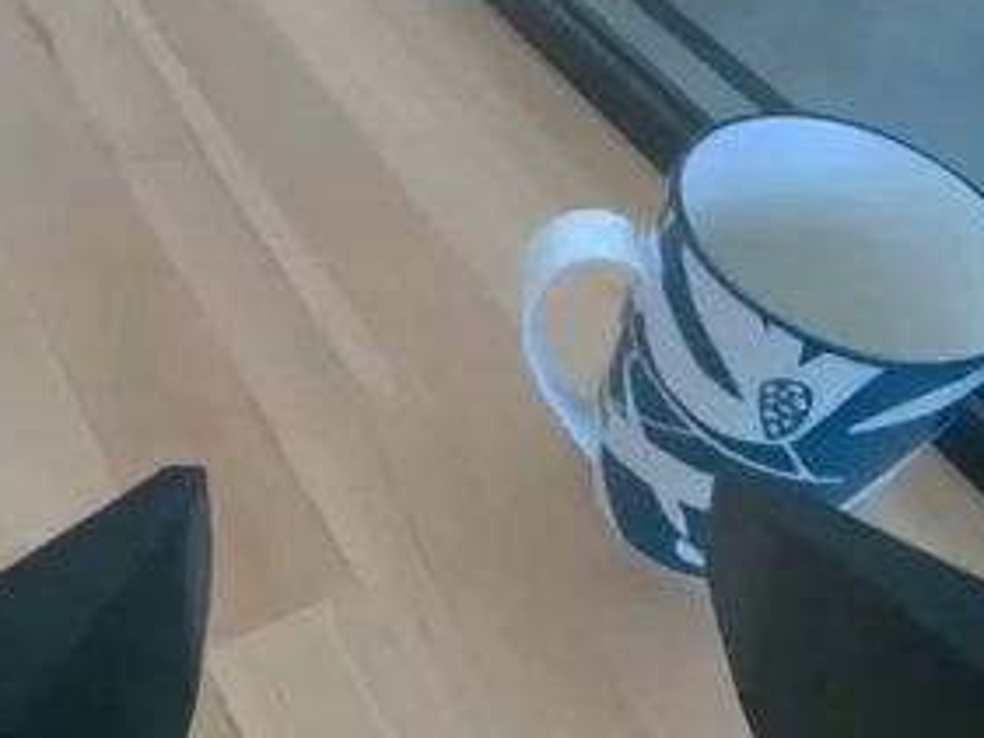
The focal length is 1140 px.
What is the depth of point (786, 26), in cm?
240.8
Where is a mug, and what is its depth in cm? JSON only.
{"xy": [793, 344], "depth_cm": 24.1}
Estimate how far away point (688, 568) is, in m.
0.316
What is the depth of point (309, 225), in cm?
40.2
